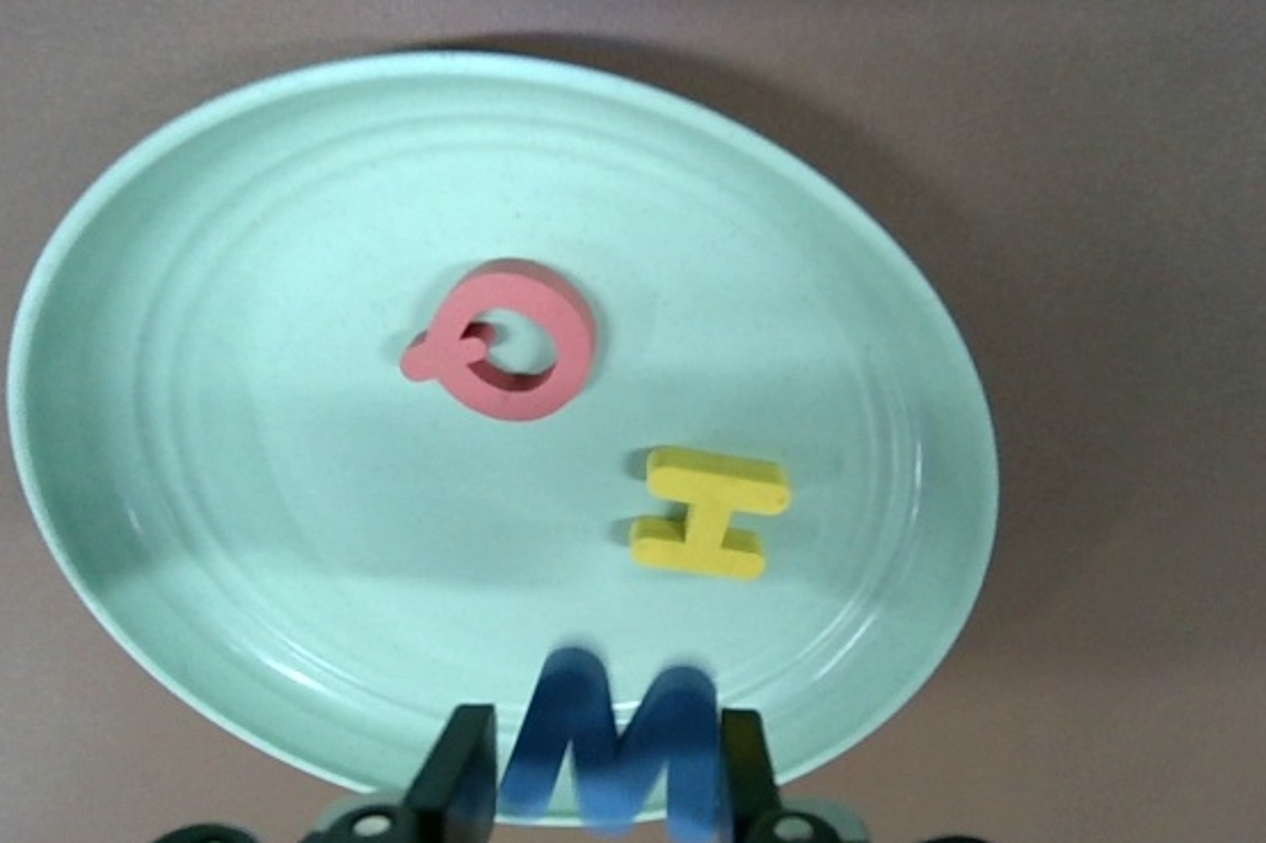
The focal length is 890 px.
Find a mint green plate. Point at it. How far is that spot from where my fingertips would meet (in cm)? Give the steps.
Where the fingertips would meet: pixel (605, 783), depth ≈ 16.4 cm
Mint green plate: pixel (222, 464), depth ≈ 20.2 cm
Forward = object depth - fingertip depth = 20.2 - 16.4 = 3.8 cm
Right of the fingertips ≈ -9.0 cm
Down from the fingertips ≈ -5.9 cm
Total distance = sqrt(forward^2 + right^2 + down^2) = sqrt(3.8^2 + (-9.0)^2 + (-5.9)^2) = 11.4 cm
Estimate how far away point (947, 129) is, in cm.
15.9
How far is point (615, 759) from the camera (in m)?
0.143
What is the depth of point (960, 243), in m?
0.171
